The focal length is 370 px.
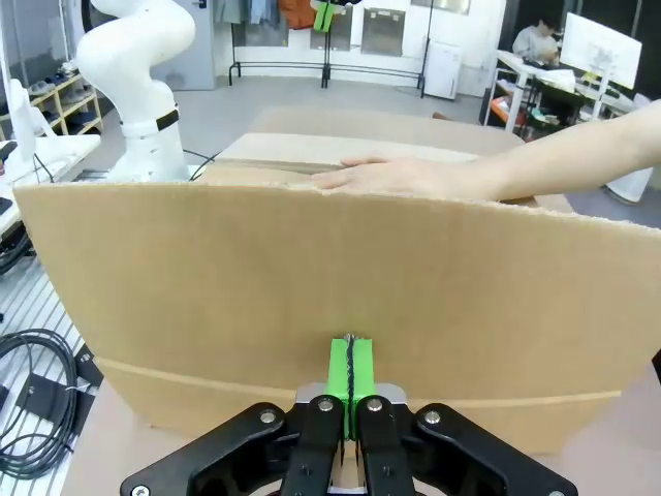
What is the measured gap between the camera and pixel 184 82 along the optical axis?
3382 mm

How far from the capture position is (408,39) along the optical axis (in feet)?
11.14

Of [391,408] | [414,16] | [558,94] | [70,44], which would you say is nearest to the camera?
[391,408]

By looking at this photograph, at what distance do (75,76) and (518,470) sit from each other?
3.39m

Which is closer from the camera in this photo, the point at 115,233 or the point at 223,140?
the point at 115,233

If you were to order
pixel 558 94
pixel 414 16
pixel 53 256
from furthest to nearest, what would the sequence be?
pixel 414 16, pixel 558 94, pixel 53 256

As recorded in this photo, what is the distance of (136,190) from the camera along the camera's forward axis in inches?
4.26

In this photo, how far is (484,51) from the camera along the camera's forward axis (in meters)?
3.42

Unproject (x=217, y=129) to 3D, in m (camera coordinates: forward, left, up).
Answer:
(2.672, 0.873, 0.973)

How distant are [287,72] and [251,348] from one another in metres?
4.09

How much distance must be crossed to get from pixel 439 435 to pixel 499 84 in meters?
3.42

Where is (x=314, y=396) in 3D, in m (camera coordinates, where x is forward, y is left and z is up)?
(0.111, 0.005, -0.044)

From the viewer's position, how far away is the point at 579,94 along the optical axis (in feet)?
6.78

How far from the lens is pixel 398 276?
122 mm

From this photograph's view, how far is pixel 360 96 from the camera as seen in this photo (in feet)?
11.10

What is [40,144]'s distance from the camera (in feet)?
2.71

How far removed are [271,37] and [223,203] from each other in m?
4.06

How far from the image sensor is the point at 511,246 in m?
0.11

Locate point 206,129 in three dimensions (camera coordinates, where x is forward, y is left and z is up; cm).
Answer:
(268.0, 97.0, 98.3)

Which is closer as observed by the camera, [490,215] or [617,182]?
[490,215]

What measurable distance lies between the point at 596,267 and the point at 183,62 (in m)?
4.03

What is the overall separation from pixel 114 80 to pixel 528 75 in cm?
277.2

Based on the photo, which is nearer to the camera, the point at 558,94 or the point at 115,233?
the point at 115,233
